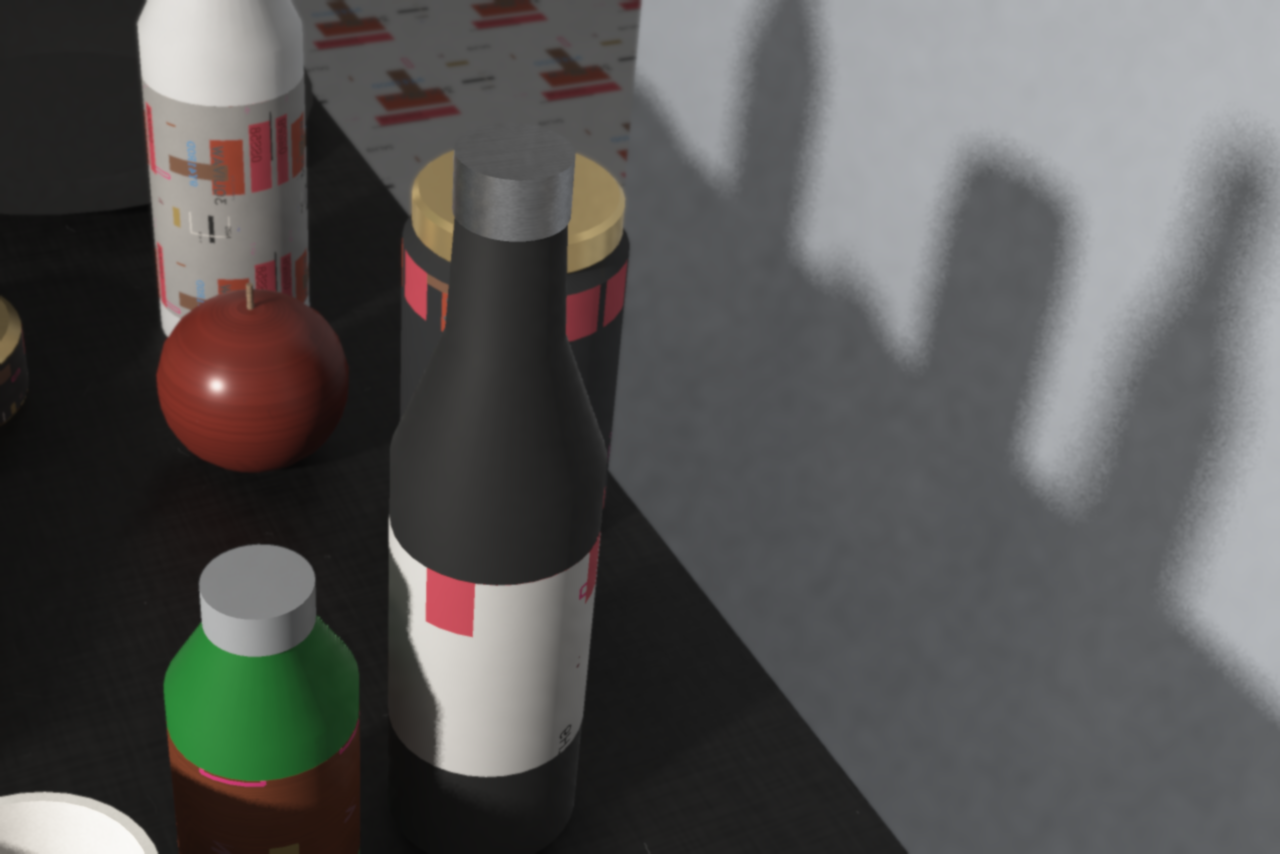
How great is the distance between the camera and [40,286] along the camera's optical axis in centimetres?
79.5

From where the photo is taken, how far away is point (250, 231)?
2.395 ft

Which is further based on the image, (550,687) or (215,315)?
(215,315)

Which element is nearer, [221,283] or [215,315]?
[215,315]

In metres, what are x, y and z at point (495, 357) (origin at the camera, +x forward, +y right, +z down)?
(0.463, -0.037, -0.018)

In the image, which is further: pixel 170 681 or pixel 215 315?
pixel 215 315

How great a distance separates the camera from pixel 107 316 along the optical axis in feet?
2.563

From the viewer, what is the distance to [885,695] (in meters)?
1.181

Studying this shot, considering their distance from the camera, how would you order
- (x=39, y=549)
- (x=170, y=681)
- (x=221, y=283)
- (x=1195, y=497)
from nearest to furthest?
(x=170, y=681), (x=39, y=549), (x=221, y=283), (x=1195, y=497)

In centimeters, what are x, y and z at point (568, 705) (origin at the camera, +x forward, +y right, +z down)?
(53.5, -2.1, 8.2)

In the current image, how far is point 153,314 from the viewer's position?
0.785m

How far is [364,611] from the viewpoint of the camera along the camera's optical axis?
64.5 centimetres

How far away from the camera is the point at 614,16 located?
127.51 inches

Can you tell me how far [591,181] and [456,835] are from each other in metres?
0.228

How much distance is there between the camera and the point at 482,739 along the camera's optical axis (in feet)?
1.722

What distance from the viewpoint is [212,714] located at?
1.570ft

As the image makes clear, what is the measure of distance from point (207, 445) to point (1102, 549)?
1.620ft

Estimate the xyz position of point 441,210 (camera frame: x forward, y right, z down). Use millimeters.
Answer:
(606, -67, -73)

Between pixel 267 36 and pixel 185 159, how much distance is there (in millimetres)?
60

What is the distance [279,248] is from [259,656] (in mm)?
303

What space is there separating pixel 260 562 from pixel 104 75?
1.809ft

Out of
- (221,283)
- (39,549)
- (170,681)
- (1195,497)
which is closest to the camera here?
(170,681)

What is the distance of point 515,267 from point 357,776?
0.164 meters
